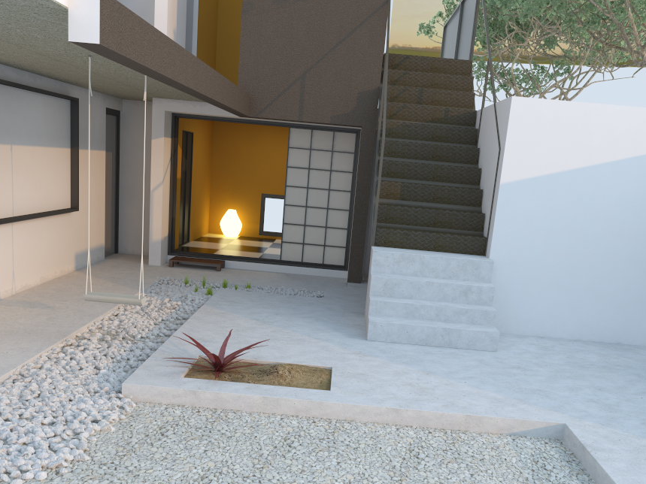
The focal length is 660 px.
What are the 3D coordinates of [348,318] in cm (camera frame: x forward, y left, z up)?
(664, -26, -77)

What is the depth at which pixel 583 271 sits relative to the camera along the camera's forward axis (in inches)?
254

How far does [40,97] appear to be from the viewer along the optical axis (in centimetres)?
711

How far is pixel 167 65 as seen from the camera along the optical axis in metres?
4.70

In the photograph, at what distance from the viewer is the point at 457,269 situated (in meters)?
6.33

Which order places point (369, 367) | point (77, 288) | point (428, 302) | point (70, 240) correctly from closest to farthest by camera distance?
point (369, 367) < point (428, 302) < point (77, 288) < point (70, 240)

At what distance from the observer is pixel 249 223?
1217 cm

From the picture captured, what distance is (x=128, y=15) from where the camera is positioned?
12.6ft

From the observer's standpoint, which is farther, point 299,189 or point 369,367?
point 299,189

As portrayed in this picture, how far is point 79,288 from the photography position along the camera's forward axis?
727cm

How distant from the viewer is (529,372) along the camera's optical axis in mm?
5248

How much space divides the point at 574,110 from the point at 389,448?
396 cm

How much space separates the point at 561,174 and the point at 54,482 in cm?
513

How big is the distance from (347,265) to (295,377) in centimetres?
482

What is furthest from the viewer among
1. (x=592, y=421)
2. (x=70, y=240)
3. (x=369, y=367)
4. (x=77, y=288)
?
(x=70, y=240)

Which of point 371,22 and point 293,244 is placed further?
point 293,244

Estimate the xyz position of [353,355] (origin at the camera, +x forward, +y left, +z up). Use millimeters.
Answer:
(5310, -244, -920)

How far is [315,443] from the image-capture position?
12.5 ft

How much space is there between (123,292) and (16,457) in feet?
13.3

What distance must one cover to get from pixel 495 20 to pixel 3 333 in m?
12.2

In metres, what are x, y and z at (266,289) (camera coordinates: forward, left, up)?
(8.14, 0.69, -0.59)

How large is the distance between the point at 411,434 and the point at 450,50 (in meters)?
8.12

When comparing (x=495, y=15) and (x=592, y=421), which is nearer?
(x=592, y=421)
